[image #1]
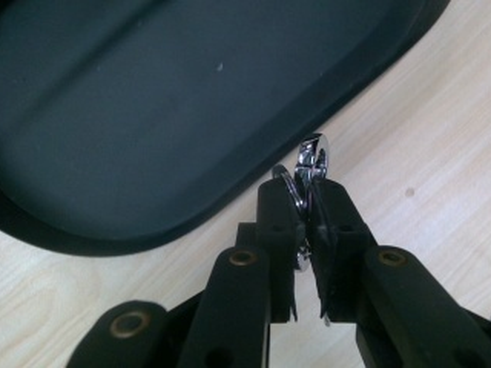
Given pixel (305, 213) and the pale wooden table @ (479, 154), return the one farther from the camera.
The pale wooden table @ (479, 154) is deeper.
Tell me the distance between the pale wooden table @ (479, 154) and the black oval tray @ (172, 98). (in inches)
The distance is about 7.9 in.
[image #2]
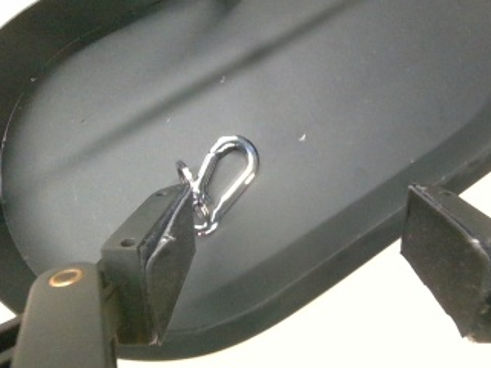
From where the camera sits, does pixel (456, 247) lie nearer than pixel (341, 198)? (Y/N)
Y
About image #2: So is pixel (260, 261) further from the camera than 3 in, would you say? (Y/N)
Y
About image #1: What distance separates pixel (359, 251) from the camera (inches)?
The depth is 3.1 in.
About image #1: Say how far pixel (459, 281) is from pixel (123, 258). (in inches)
About 8.7 in, straight-line.
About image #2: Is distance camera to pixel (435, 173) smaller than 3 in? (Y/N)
N
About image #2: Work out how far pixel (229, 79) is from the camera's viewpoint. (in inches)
Around 6.4 in.
